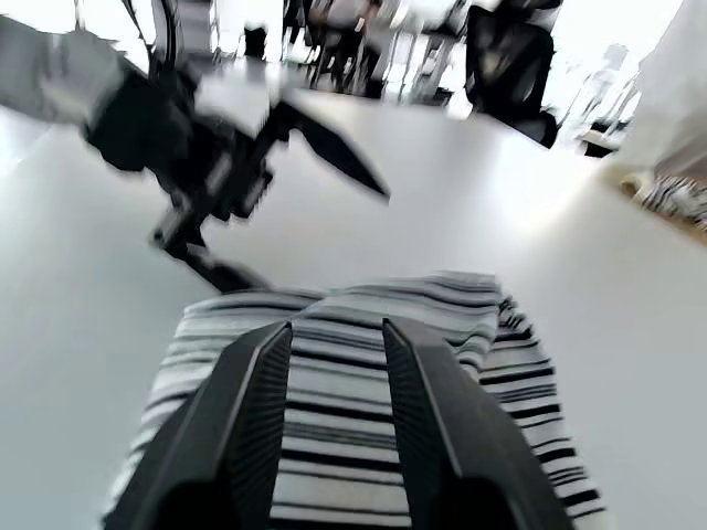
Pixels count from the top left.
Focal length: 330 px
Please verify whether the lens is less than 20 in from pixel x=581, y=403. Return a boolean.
true
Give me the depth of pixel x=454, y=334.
around 9 in
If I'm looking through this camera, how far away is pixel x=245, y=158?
around 9 in
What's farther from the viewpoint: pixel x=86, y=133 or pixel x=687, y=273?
pixel x=687, y=273
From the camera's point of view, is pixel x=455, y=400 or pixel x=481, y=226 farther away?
pixel x=481, y=226
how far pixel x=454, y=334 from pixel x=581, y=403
around 4 in
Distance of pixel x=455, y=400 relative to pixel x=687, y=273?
around 20 in
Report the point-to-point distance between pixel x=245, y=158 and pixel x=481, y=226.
around 12 in
